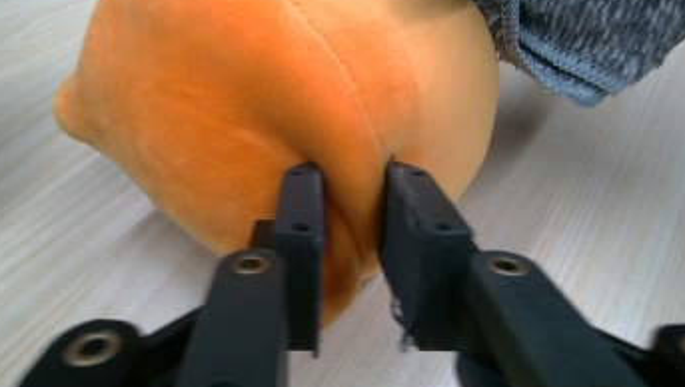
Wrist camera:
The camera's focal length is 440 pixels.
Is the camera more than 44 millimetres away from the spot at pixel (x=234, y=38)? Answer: Yes
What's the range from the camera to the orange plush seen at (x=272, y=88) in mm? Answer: 90 millimetres
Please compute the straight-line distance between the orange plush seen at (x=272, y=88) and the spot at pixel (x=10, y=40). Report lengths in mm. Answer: 235 millimetres
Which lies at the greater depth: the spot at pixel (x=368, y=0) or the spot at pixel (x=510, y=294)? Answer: The spot at pixel (x=368, y=0)
